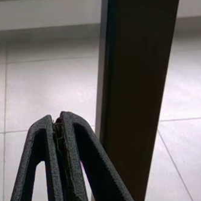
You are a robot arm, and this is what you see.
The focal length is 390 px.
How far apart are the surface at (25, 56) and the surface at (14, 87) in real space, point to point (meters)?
0.283 meters.
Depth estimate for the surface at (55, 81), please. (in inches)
72.2 inches.
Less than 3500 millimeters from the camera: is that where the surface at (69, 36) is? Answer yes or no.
Yes.
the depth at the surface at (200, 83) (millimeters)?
1897 millimeters.
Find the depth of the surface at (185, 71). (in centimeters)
197.0 centimeters.
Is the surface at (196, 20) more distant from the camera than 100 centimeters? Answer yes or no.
Yes.
